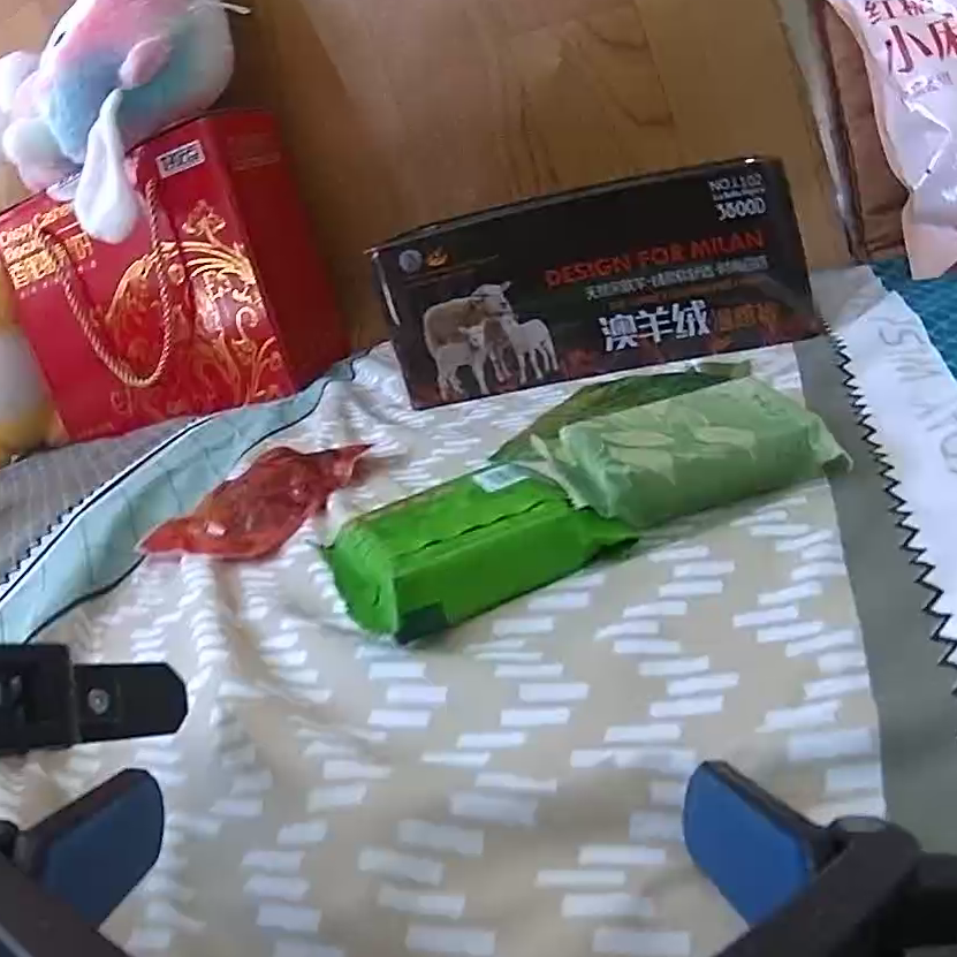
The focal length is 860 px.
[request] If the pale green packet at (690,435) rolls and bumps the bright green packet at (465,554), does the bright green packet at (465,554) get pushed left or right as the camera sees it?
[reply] left
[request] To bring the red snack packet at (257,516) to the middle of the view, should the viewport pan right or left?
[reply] left
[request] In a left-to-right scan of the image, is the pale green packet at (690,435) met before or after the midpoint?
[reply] after
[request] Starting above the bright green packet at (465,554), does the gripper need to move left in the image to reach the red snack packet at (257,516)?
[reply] yes
